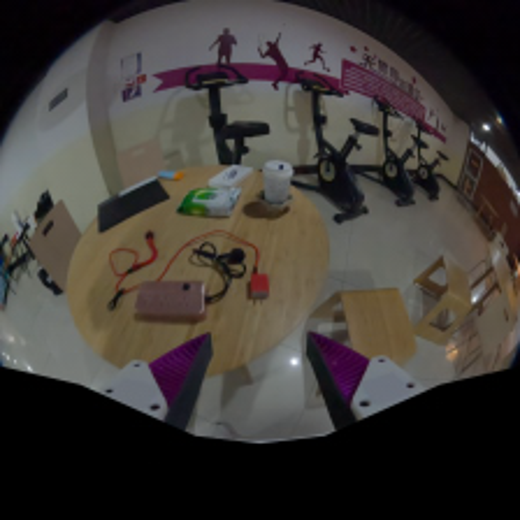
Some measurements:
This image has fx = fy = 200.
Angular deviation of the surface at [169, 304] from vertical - 87 deg
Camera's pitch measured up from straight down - 41 deg
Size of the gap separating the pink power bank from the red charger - 0.097 m
